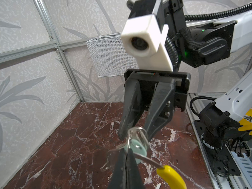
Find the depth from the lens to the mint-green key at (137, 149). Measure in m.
0.105 meters
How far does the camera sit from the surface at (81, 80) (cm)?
77.7 centimeters
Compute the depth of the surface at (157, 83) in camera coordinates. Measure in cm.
14.5 centimeters
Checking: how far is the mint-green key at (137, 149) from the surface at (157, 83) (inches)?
3.3 inches
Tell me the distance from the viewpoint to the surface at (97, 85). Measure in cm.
77.7 centimeters
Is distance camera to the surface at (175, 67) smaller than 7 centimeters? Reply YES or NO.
NO
